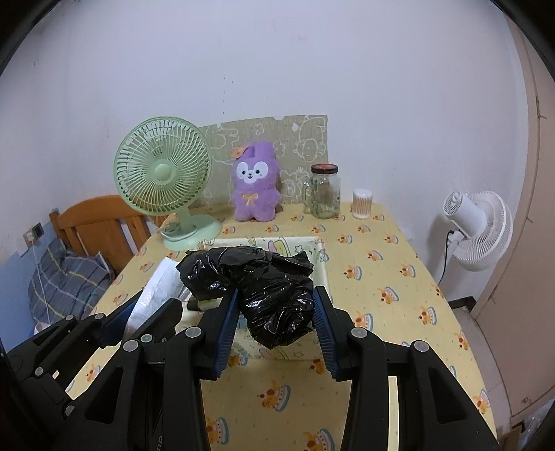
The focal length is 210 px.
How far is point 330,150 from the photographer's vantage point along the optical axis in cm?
59.2

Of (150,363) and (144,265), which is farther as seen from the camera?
(144,265)

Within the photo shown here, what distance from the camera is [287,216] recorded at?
613 mm

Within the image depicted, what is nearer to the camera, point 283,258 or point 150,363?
point 150,363

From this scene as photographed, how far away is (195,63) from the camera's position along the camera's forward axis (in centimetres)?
45.7

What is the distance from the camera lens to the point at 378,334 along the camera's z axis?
0.860 feet

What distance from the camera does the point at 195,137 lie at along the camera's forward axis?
0.384 m

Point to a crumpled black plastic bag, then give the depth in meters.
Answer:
(267, 290), 0.111 meters

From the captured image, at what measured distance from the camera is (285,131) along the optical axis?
0.573 meters

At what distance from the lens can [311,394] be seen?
204mm

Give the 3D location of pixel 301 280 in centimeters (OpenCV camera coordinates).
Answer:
(1.5, 2.4, 11.8)

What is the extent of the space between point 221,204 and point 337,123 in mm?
456

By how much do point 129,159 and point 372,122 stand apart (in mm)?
646

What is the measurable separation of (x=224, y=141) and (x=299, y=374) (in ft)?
2.045

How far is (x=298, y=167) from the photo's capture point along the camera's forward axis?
0.627 metres

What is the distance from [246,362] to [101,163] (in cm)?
90.8

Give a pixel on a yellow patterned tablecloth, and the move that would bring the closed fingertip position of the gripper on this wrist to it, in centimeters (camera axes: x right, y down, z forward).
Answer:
(381,277), offset (19.7, 3.9, 23.3)

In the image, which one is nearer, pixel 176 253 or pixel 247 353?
pixel 247 353

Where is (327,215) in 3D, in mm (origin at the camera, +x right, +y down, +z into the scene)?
(142, -59, 575)

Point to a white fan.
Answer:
[479, 229]
